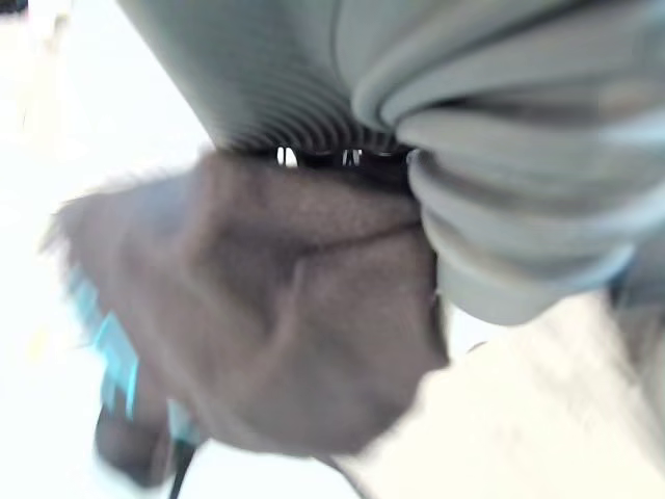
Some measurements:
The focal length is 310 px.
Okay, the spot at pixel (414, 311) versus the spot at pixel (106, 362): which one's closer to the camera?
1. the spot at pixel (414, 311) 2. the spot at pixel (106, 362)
1. the spot at pixel (414, 311)
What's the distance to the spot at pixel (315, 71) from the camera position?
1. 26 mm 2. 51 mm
2. 51 mm
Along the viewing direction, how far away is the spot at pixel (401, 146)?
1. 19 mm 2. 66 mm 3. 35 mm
2. 66 mm
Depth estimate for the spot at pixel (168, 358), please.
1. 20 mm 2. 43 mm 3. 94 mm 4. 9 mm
3. 94 mm
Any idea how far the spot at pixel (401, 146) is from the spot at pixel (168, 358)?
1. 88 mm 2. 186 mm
1. 88 mm
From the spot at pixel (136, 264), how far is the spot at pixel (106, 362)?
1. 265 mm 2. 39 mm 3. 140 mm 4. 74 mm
4. 74 mm
